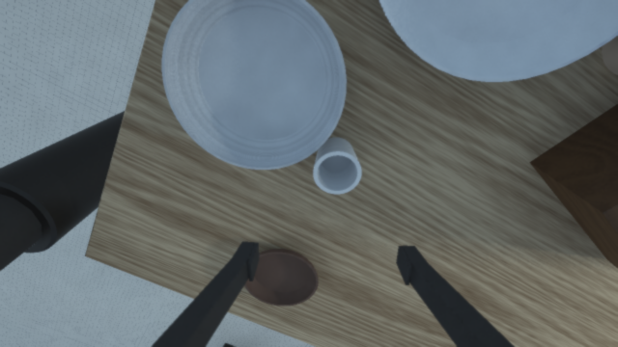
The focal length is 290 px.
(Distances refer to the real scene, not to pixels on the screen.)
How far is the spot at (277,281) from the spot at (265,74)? around 0.229 m
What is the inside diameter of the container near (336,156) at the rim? around 0.031 m
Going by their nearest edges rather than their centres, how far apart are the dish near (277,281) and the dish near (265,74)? around 0.104 m
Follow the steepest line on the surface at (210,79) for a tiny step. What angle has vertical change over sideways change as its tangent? around 0°
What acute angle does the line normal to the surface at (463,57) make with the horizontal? around 54°
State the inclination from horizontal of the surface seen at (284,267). around 0°
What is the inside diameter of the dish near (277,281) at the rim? around 0.078 m
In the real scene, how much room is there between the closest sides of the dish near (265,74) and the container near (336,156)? around 0.005 m
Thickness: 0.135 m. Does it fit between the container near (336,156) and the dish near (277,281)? no
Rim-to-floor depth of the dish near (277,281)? around 0.012 m
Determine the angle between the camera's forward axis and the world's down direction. around 28°
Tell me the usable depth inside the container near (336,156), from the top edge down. around 0.028 m
